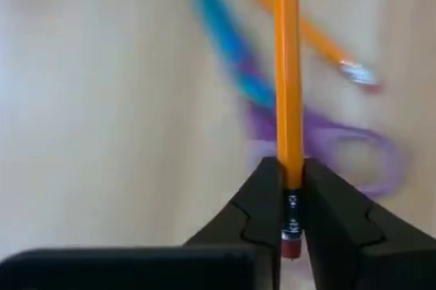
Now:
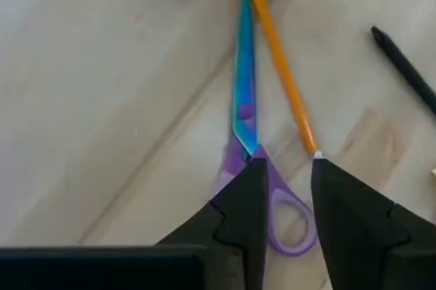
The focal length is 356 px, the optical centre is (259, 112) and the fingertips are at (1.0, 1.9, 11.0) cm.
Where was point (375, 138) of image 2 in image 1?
[415, 8]
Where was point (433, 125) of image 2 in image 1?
out of view
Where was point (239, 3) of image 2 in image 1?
out of view
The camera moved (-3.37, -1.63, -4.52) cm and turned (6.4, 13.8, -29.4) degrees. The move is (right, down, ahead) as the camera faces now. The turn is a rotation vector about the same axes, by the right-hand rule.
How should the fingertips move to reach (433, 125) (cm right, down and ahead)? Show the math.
In image 1: out of view, so can't triangulate
Estimated depth ≈ 26.8 cm
Right of the camera = (x - centre x) * depth / focal length = (433 - 259) * 26.8 / 356 = 13.1 cm
Down from the camera = (y - centre y) * depth / focal length = (125 - 112) * 26.8 / 356 = 1.0 cm
Offset = (right, down, depth) - fingertips = (13.1, 1.0, 26.8) - (1.0, 1.9, 11.0) = (12.1, -0.9, 15.8) cm
Is that point where the fingertips would close? no
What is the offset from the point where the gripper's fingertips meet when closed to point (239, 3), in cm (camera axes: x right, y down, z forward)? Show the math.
In image 1: out of view, so can't triangulate
Estimated depth ≈ 24.1 cm
Right of the camera = (x - centre x) * depth / focal length = (239 - 259) * 24.1 / 356 = -1.4 cm
Down from the camera = (y - centre y) * depth / focal length = (3 - 112) * 24.1 / 356 = -7.4 cm
Offset = (right, down, depth) - fingertips = (-1.4, -7.4, 24.1) - (1.0, 1.9, 11.0) = (-2.4, -9.3, 13.1) cm
Is that point where the fingertips would close? no
